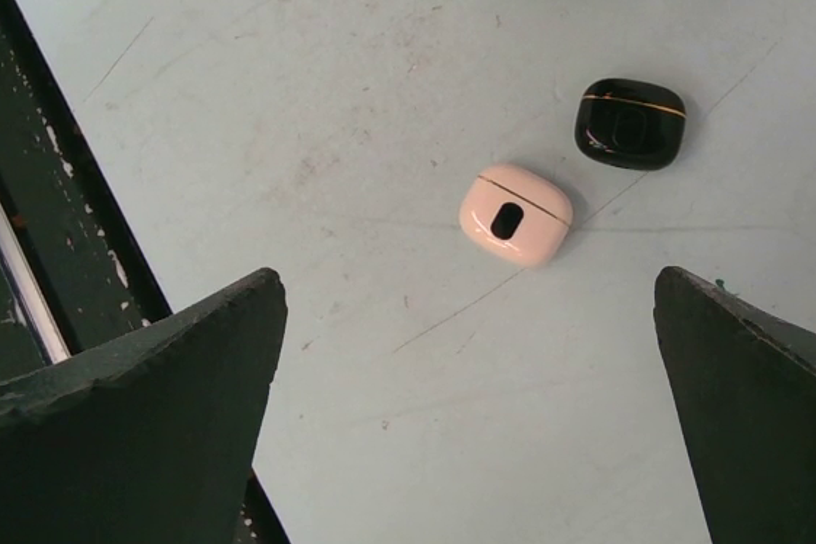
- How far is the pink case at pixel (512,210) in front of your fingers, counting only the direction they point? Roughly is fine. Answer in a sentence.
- The forward offset of the pink case at pixel (512,210) from the gripper's fingertips along the gripper's axis is 11 cm.
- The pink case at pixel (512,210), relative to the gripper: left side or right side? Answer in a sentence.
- In the photo, the pink case at pixel (512,210) is found to the right of the gripper.
